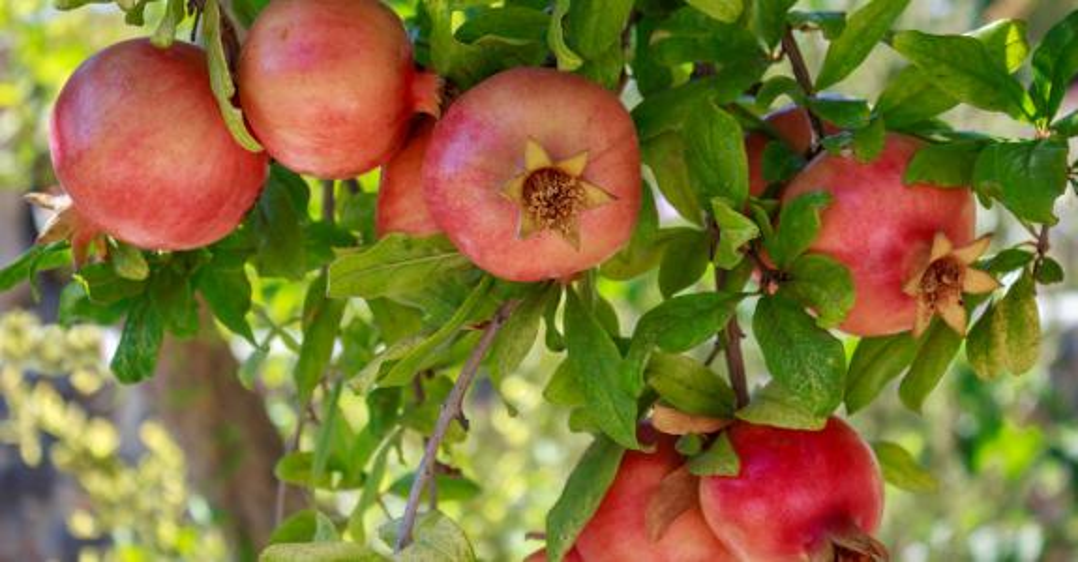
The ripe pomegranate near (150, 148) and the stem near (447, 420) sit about 155mm from each other.
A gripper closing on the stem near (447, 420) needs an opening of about 5mm.
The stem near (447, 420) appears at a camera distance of 806mm.
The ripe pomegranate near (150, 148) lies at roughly 773mm from the camera.
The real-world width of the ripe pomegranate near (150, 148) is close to 84mm.
